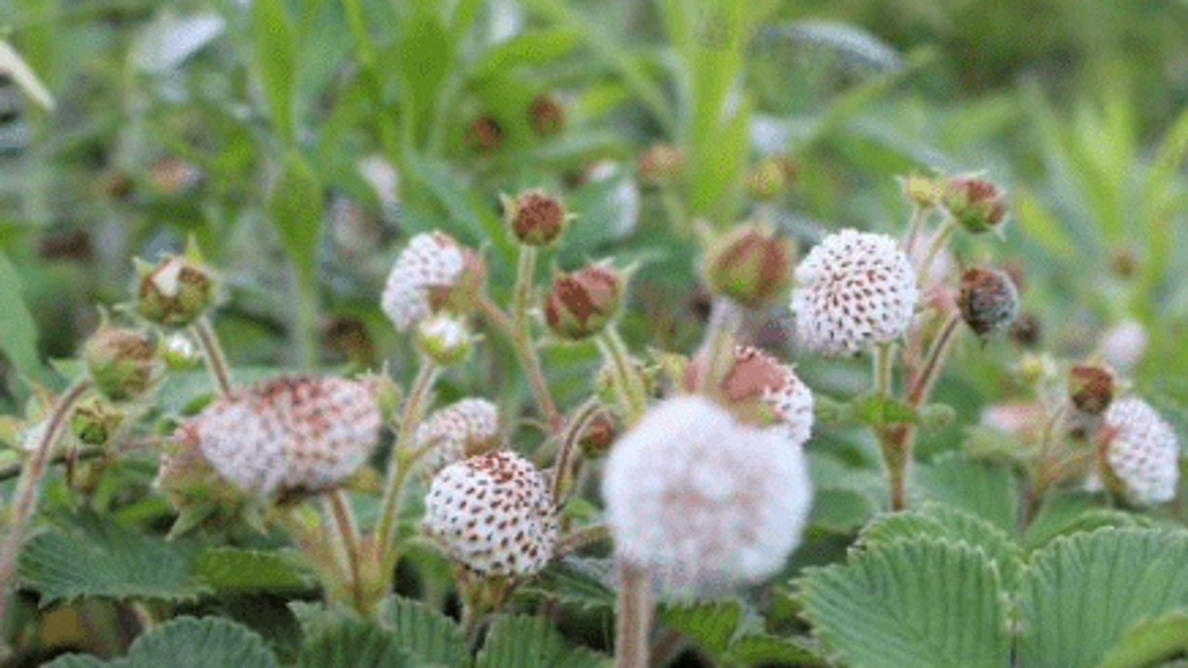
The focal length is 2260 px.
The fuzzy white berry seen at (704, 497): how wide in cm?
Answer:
1.4
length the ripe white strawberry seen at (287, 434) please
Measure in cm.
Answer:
1.5
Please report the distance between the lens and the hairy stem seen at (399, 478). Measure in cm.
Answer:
18.6
